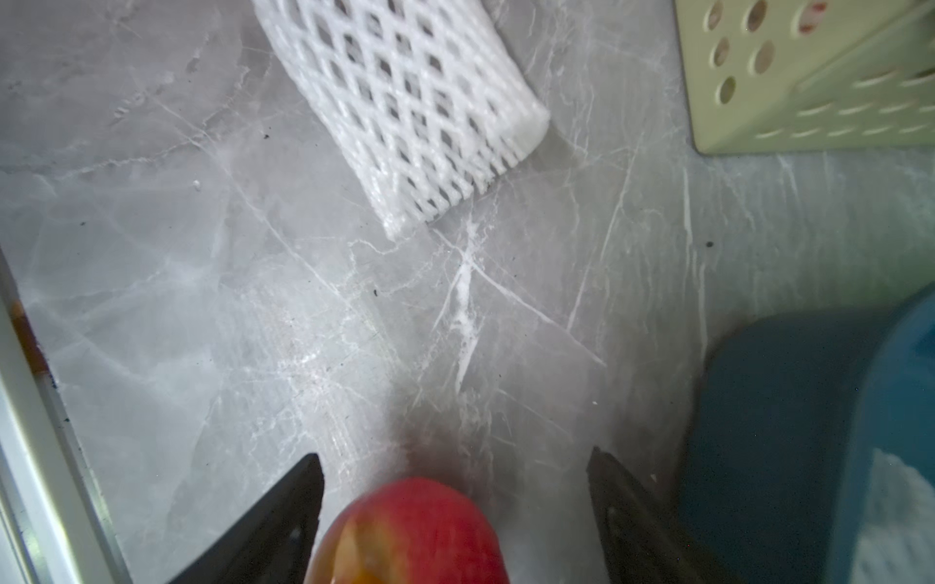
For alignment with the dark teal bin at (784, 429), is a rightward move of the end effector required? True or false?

true

